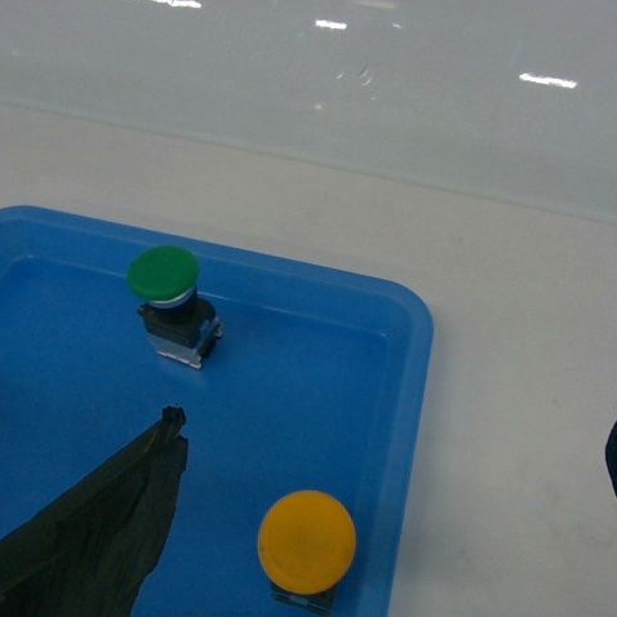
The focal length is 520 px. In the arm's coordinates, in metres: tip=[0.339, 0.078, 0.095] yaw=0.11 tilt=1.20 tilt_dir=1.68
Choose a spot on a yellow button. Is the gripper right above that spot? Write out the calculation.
Yellow button: at (305, 540)
Spot straight below the gripper: (361, 605)
Offset right in the picture ~ -0.024 m
Offset up in the picture ~ 0.014 m
Picture right, in the arm's axes = (cos(yaw), sin(yaw)) = (cos(0.11), sin(0.11)) = (0.994, 0.110)
Picture up, in the arm's axes = (-sin(yaw), cos(yaw)) = (-0.110, 0.994)
Move = offset right * picture right + offset up * picture up = -0.024 * (0.994, 0.110) + 0.014 * (-0.110, 0.994) = (-0.025, 0.011) m
Target = tip + move = (0.339, 0.078) + (-0.025, 0.011) = (0.314, 0.089) m
Length of the move = sqrt((-0.025)**2 + 0.011**2) = 0.027 m
Lined up (within 0.02 m)? 0.027 >= 0.02, so no
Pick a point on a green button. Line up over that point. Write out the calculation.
Green button: at (164, 273)
Spot straight below the gripper: (361, 605)
Offset right in the picture ~ -0.108 m
Offset up in the picture ~ 0.145 m
Picture right, in the arm's axes = (cos(yaw), sin(yaw)) = (cos(0.11), sin(0.11)) = (0.994, 0.110)
Picture up, in the arm's axes = (-sin(yaw), cos(yaw)) = (-0.110, 0.994)
Move = offset right * picture right + offset up * picture up = -0.108 * (0.994, 0.110) + 0.145 * (-0.110, 0.994) = (-0.123, 0.132) m
Target = tip + move = (0.339, 0.078) + (-0.123, 0.132) = (0.216, 0.210) m
Length of the move = sqrt((-0.123)**2 + 0.132**2) = 0.180 m
Lined up already (within 0.02 m)? 0.180 >= 0.02, so no
